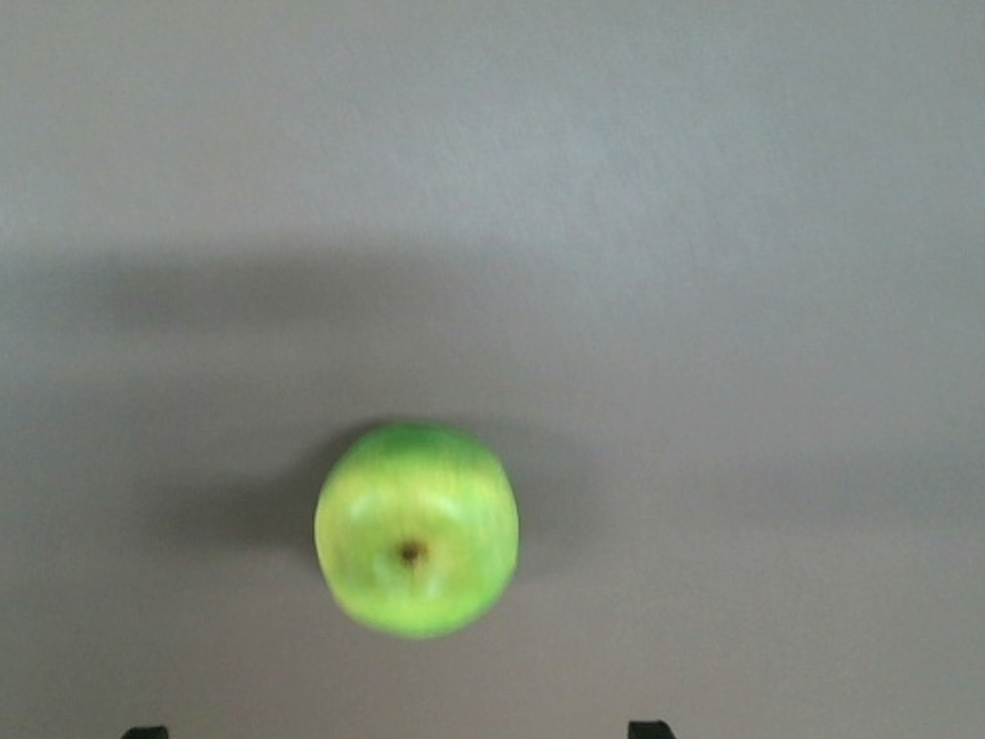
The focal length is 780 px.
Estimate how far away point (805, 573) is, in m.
0.355
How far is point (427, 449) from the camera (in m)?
0.297
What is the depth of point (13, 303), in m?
0.315
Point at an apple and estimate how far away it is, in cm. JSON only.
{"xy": [417, 507], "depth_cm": 28.0}
